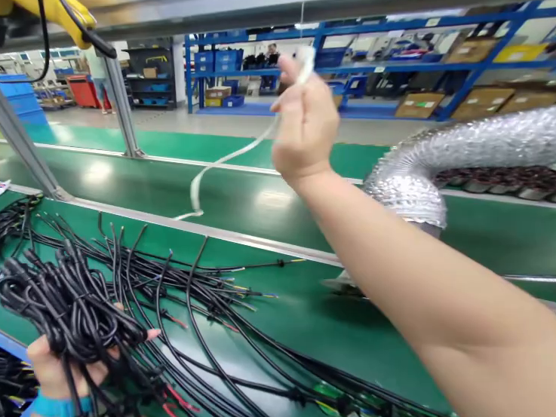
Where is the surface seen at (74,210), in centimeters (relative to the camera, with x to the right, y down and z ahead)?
(-54.3, -0.5, 52.0)

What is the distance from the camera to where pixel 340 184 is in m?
0.28

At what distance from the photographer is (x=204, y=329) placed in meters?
0.36

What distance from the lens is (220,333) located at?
0.36m

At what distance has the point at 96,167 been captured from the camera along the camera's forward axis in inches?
37.35

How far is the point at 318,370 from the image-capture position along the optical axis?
0.34 metres

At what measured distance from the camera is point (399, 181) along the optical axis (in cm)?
47.8

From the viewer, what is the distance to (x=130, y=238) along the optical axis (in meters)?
0.47

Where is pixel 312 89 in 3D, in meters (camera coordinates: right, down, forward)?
(0.023, -0.135, 0.249)

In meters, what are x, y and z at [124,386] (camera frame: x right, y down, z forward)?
(-0.148, 0.250, 0.190)

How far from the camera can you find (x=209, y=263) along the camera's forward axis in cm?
61.0

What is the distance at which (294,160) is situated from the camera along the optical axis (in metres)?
0.27
